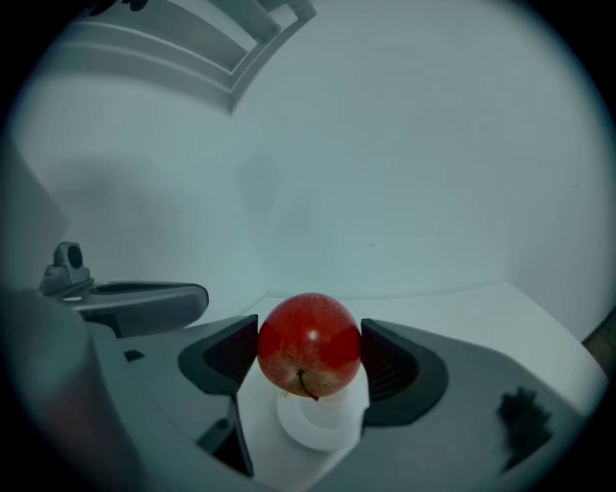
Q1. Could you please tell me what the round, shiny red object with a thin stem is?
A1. A red apple

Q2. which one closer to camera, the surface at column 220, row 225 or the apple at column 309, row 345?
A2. the apple at column 309, row 345

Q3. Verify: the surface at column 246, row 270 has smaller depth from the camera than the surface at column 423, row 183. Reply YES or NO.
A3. NO

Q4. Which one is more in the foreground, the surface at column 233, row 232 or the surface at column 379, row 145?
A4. the surface at column 379, row 145

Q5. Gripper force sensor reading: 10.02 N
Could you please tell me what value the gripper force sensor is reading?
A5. The gripper force sensor is reading 10.02 N.

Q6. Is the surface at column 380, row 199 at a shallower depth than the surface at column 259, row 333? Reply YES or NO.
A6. NO

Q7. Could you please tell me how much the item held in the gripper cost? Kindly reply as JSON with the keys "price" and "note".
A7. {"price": null, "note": "The photo does not show what the item cost, so I cannot tell."}

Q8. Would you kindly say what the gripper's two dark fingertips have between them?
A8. A red fruit

